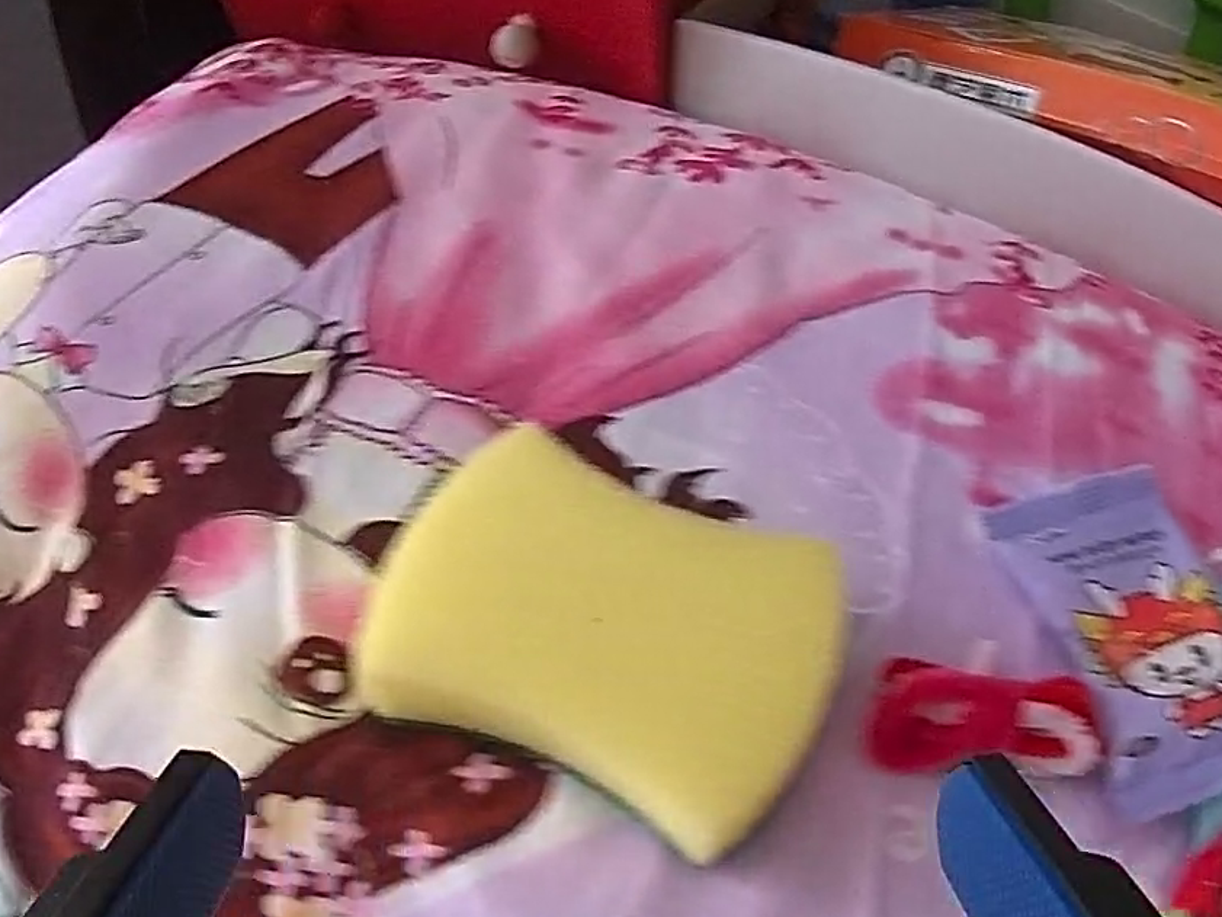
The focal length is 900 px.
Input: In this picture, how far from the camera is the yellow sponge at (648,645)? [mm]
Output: 182
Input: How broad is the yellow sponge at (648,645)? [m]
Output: 0.061
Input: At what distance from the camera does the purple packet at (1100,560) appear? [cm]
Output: 21.9
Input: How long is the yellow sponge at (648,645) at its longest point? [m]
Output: 0.099
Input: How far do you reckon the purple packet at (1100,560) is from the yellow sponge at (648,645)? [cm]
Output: 13.6
